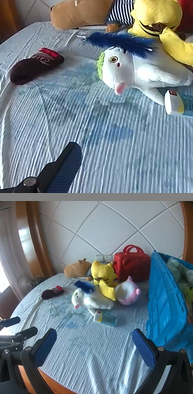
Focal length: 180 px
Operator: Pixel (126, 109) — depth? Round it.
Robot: Relative to the camera, pixel (126, 109) sits at a depth of 46 cm.
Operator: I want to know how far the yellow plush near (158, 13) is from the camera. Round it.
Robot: The camera is separated from the yellow plush near (158, 13) by 43 cm.
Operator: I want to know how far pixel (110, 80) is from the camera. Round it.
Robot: The distance from the camera to pixel (110, 80) is 45 cm.
